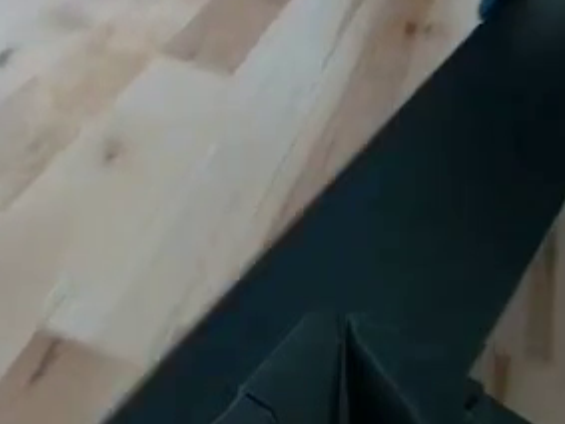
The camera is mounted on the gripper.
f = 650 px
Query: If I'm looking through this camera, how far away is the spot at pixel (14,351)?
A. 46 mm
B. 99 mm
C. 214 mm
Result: C
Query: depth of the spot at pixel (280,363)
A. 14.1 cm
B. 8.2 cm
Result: B
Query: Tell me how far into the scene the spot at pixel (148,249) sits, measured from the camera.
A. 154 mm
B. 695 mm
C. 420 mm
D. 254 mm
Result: D
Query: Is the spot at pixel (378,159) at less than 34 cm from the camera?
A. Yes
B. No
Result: A
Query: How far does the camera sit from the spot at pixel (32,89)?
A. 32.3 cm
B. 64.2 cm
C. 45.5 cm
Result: A
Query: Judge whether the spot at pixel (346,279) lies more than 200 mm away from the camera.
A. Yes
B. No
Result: B
